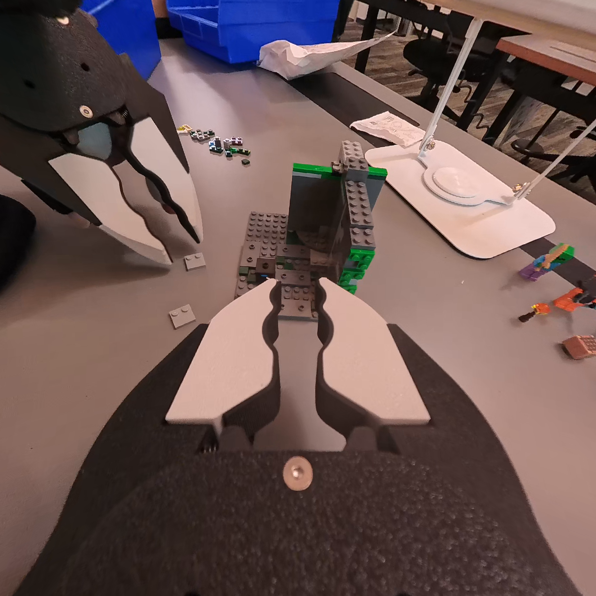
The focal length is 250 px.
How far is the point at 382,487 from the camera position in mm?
47

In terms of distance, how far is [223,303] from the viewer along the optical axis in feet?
0.695

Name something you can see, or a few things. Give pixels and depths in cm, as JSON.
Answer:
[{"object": "lego build", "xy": [309, 245], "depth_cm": 24.5}]

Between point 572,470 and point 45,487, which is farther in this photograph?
point 572,470

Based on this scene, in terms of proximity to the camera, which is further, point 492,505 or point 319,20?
point 319,20

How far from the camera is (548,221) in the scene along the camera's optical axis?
0.315m

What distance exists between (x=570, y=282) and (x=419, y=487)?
350 millimetres

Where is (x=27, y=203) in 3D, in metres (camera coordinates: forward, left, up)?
(0.251, 0.271, 0.095)

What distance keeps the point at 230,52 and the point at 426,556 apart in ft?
2.173

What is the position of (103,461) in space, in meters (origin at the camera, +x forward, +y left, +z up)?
(0.055, 0.043, -0.036)

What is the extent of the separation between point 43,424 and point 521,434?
317 mm

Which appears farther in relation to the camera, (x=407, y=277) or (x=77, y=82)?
(x=407, y=277)

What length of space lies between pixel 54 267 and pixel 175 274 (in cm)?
10.0

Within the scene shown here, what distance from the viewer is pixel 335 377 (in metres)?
0.074

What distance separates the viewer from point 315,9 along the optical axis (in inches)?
19.64

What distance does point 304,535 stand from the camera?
42 millimetres

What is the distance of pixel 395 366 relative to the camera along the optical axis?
0.077 metres

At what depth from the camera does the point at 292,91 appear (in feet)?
1.540
